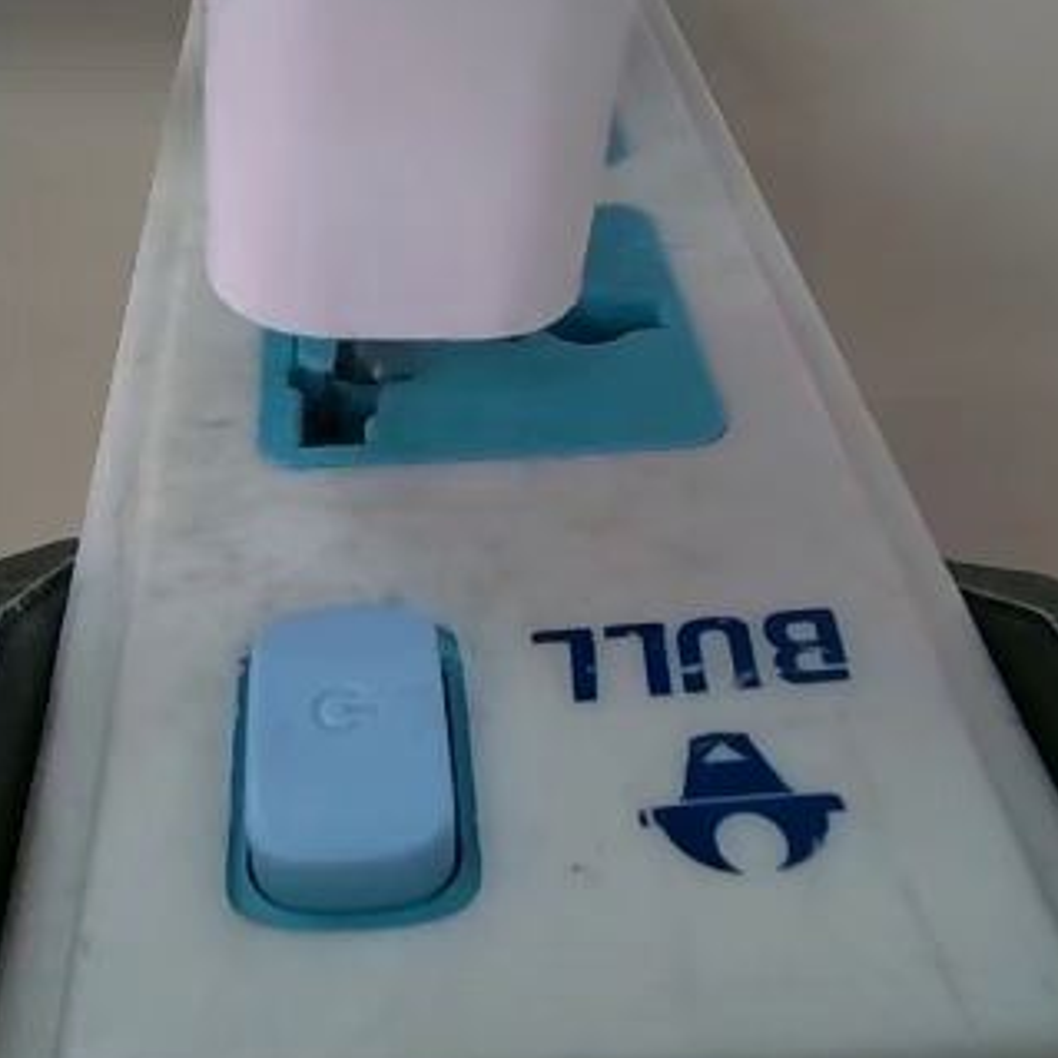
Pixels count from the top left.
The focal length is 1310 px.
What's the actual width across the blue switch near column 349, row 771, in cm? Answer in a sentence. The real width of the blue switch near column 349, row 771 is roughly 1.1 cm.
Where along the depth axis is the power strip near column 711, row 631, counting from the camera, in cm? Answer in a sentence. The camera is separated from the power strip near column 711, row 631 by 7.7 cm.
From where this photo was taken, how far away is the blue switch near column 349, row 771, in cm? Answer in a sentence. From the lens, the blue switch near column 349, row 771 is about 6.9 cm away.
